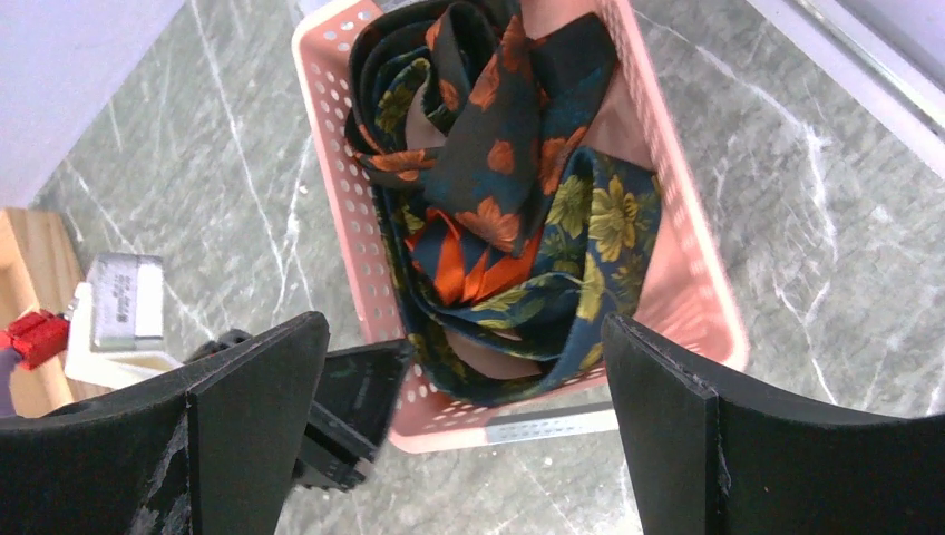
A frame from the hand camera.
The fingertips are 206 mm off the table.
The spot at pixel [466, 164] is 65 mm above the table.
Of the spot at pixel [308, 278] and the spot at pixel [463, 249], the spot at pixel [308, 278] is lower.
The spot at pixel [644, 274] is 25 mm above the table.
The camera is 345 mm above the table.
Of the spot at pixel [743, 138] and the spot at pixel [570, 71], the spot at pixel [743, 138] is lower.
